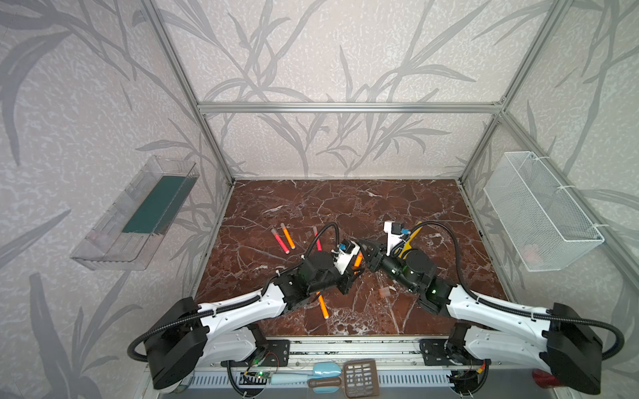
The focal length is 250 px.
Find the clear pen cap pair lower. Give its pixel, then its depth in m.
(384, 292), 0.868 m
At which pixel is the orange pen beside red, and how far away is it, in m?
(283, 225), 1.051 m
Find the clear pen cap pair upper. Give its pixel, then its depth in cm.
(383, 293), 86.9 cm
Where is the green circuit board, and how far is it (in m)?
(247, 378), 0.733 m
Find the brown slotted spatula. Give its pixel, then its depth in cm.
(359, 379), 71.5 cm
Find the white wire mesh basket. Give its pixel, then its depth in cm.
(549, 227), 63.4 cm
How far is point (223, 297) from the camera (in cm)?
87.4
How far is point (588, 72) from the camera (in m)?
0.67
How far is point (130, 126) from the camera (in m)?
0.68
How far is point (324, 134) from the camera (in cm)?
109.1
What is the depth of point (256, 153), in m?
1.16
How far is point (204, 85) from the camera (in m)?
0.91
